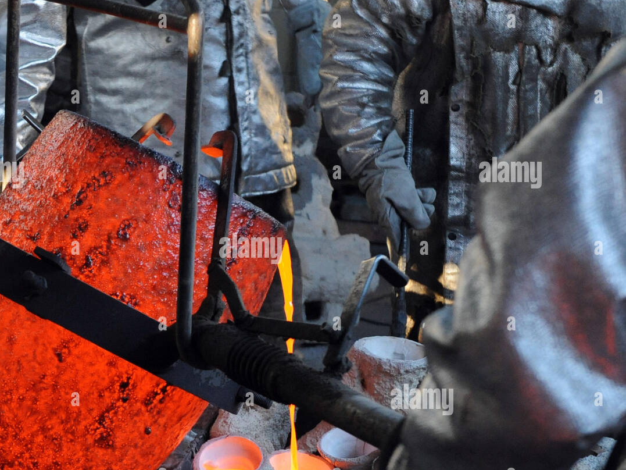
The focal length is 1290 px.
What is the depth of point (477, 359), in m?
1.42
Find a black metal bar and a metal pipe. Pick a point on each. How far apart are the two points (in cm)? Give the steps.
Black metal bar: pixel (81, 310), depth: about 167.5 cm
Metal pipe: pixel (292, 381), depth: about 157.5 cm
Difference in the image plane: about 28.4 cm
Depth difference = 167.5 - 157.5 = 10.0 cm
Distance = sqrt(difference in the image plane^2 + depth difference^2) = sqrt(28.4^2 + 10.0^2) = 30.1 cm
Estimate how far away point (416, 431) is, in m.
1.46
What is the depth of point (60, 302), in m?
1.68
